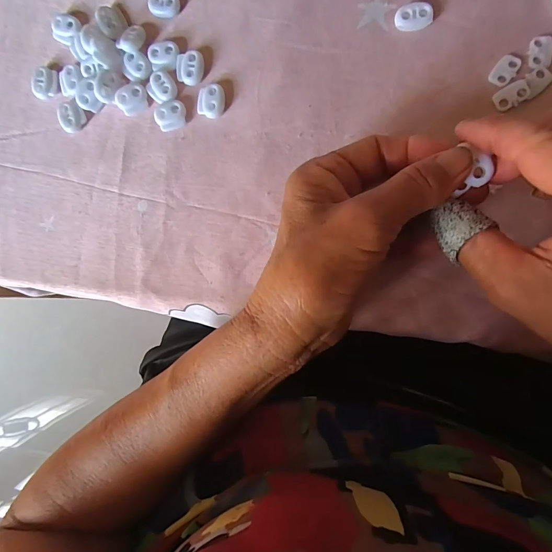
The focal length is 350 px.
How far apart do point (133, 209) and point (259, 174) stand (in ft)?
0.309

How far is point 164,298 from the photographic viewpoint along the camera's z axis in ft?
0.827

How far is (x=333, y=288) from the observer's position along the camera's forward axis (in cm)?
14.8

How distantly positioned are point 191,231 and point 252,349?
118 millimetres

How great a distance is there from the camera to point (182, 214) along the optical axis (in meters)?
0.246

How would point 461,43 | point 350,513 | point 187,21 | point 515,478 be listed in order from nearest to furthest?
point 350,513 → point 515,478 → point 461,43 → point 187,21

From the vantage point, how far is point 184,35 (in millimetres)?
243

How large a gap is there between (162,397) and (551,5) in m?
0.317

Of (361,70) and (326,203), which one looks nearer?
(326,203)

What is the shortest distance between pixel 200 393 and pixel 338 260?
98 millimetres

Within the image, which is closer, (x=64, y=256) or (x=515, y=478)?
(x=515, y=478)

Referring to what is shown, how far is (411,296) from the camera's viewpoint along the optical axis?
0.736ft

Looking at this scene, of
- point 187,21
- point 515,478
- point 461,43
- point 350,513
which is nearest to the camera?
point 350,513

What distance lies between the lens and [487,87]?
21.4cm

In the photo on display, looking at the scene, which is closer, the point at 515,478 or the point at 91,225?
the point at 515,478

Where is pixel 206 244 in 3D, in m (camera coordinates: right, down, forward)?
(-0.049, -0.022, 0.244)

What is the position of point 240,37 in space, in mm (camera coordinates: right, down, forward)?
(-24, -162, 238)

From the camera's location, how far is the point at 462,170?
0.161 m

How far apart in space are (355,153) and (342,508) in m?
0.167

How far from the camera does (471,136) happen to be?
162 millimetres

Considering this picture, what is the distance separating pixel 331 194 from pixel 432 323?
11.4cm

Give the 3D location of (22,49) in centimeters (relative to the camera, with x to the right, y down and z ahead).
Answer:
(-18.8, -16.8, 26.0)

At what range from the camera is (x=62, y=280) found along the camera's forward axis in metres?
0.262
